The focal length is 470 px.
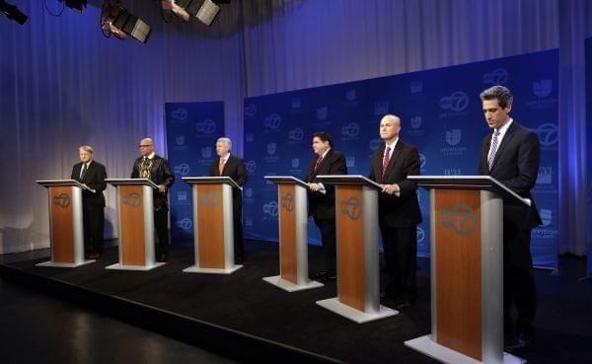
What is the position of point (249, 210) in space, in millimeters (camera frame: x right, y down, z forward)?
(-785, 479, 7859)

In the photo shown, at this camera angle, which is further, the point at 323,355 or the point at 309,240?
the point at 309,240

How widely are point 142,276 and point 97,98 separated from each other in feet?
14.8

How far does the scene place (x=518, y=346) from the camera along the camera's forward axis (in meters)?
2.60

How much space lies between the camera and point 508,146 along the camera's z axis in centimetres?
262

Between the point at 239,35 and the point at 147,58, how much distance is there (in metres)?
1.81

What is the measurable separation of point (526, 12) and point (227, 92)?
5.62 m

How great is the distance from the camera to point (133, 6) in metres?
8.78

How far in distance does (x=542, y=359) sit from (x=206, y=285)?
9.82 ft

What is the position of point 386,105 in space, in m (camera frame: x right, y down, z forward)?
(1.17, -1.00, 6.07)

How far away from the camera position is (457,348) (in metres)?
2.57

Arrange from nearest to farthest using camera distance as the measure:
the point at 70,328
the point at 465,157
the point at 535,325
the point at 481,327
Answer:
the point at 481,327 → the point at 535,325 → the point at 70,328 → the point at 465,157

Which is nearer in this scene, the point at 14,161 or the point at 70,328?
the point at 70,328

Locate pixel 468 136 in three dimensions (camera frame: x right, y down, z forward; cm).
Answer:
(196, -52, 534)

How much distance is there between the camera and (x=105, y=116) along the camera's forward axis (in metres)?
8.38

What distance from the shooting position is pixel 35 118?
24.7 feet

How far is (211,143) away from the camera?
8.11 metres

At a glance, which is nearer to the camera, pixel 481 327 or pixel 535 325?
pixel 481 327

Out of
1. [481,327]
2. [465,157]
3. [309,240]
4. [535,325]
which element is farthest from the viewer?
[309,240]

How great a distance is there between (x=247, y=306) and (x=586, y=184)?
339 cm

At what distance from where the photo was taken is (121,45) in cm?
859

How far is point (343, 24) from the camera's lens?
7391mm

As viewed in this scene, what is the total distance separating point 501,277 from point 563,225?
3.70 meters
